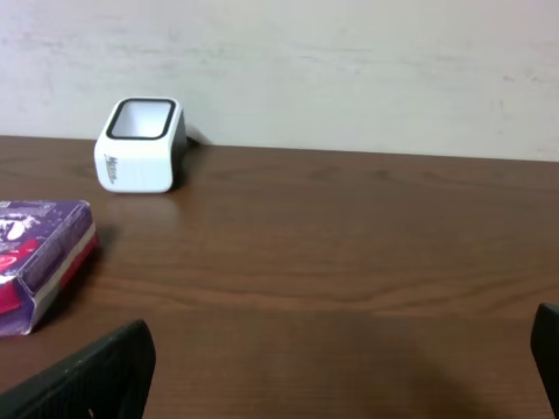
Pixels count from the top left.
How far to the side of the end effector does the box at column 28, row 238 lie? 24 centimeters left
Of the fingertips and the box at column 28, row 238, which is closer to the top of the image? the box at column 28, row 238
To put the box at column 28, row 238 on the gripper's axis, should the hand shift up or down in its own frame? down
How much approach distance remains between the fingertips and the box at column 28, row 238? 18 centimeters
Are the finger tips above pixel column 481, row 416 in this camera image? yes
